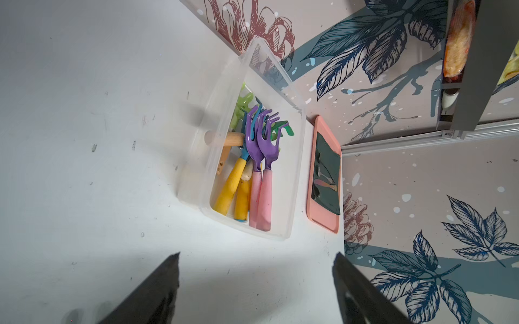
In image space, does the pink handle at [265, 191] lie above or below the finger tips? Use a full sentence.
The pink handle at [265, 191] appears above the finger tips in the image.

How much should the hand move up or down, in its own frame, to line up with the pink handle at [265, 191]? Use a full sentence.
The gripper's vertical error to the pink handle at [265, 191], expressed in its own frame, is 11.0 cm down.

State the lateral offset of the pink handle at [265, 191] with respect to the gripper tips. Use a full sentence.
Measured left/right from the fingertips, the pink handle at [265, 191] sits 1.7 cm to the right.

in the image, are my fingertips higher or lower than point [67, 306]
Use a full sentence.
In the image, the fingertips appear higher than point [67, 306].

